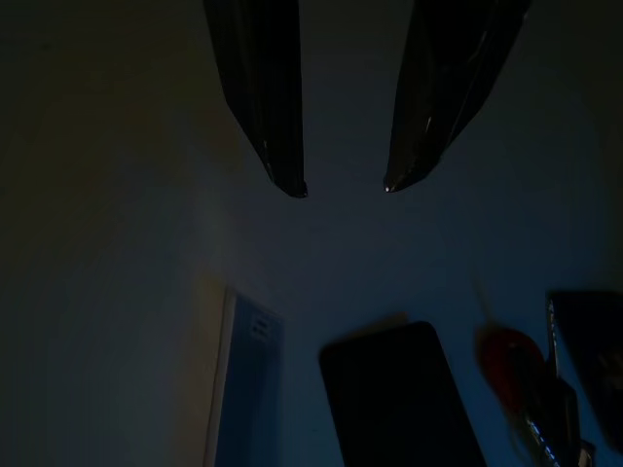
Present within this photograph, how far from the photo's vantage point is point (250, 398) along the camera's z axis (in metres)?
0.063

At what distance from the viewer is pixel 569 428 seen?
0.215 feet

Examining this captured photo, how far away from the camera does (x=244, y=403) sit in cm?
6.2

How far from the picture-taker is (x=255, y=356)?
0.212 ft

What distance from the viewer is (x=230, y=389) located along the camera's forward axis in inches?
2.30

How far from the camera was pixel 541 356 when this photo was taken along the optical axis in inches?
2.79

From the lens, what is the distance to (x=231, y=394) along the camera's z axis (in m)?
0.059

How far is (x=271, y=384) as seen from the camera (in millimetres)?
68

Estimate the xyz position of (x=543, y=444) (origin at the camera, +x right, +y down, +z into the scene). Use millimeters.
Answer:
(39, 37, 67)

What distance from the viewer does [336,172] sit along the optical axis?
8.3 cm
